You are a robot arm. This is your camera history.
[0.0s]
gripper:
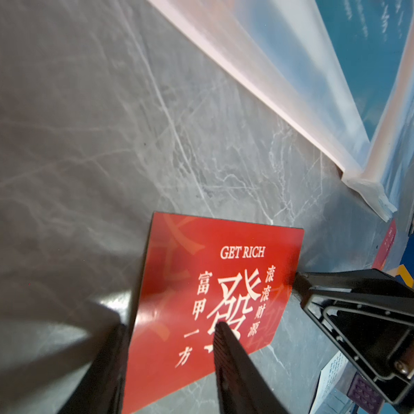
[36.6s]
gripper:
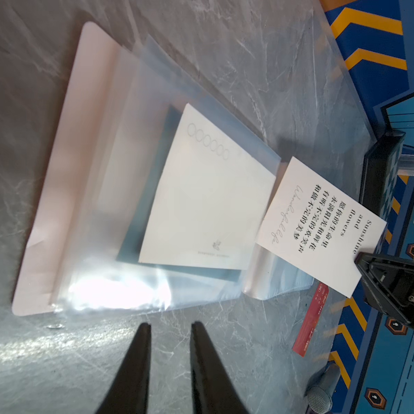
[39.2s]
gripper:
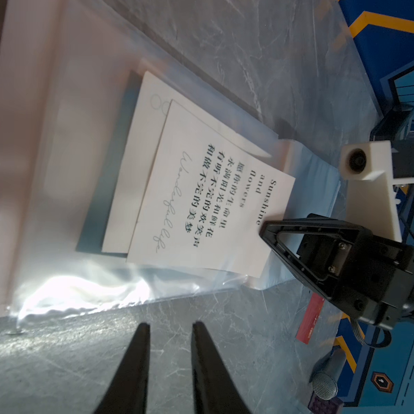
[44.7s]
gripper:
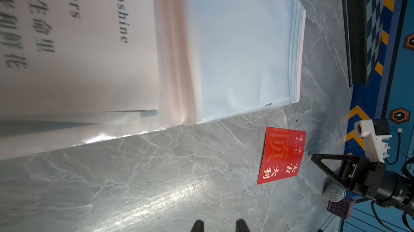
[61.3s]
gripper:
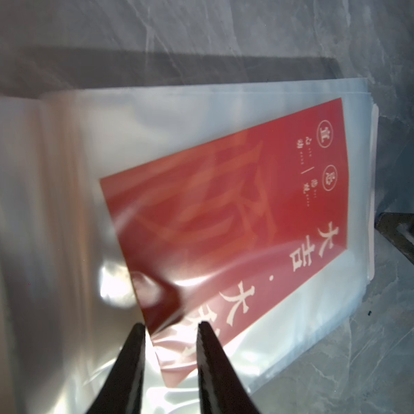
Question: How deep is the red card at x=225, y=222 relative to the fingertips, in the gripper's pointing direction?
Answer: 1.2in

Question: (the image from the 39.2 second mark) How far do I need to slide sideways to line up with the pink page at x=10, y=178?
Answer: left: 2.9in

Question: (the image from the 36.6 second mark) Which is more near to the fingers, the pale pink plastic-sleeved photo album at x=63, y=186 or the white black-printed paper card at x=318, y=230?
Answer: the pale pink plastic-sleeved photo album

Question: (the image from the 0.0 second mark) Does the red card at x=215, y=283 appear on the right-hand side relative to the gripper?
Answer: yes

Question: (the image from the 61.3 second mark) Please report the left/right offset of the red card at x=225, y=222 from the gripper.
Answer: right: 1.0in

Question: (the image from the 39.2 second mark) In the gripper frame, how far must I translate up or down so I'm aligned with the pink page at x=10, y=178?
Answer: up: 2.0in

